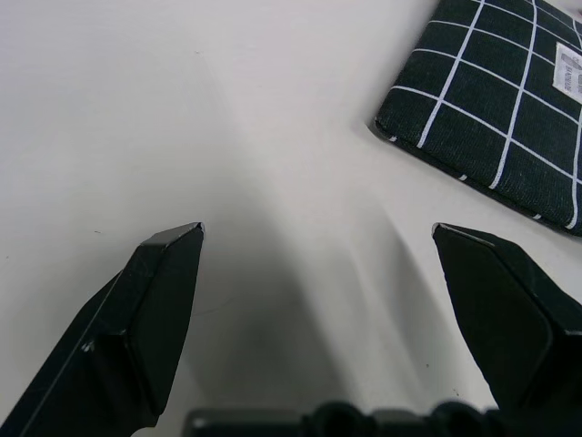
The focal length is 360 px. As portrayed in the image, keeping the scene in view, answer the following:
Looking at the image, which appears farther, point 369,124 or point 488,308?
point 369,124

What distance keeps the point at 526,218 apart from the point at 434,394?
0.093 meters

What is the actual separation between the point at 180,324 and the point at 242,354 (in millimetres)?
27

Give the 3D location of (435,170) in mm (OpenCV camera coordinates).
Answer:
(64, -21, 157)

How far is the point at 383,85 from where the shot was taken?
0.183 meters

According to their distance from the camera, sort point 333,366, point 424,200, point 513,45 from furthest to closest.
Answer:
1. point 513,45
2. point 424,200
3. point 333,366

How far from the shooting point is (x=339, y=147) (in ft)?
0.498

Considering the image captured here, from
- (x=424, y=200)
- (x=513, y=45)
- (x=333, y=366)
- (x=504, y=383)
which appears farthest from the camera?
(x=513, y=45)

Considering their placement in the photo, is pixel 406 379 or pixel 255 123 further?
pixel 255 123

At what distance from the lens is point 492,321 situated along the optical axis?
75 mm

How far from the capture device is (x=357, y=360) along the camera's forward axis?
0.108 m

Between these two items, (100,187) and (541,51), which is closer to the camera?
(100,187)

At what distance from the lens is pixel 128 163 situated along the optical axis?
12.6 cm

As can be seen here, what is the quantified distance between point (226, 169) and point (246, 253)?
0.034 m

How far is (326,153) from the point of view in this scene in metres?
0.148

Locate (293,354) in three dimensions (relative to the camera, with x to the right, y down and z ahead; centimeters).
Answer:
(0.1, 4.0, 10.5)

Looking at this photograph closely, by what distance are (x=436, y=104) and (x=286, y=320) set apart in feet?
0.384

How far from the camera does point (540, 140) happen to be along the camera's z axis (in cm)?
16.3

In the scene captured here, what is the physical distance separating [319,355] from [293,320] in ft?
0.043

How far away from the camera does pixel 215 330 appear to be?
0.336 ft

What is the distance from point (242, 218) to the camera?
0.406ft

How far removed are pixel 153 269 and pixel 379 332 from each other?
75 mm

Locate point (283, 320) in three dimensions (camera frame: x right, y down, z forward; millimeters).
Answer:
(-2, 31, 109)
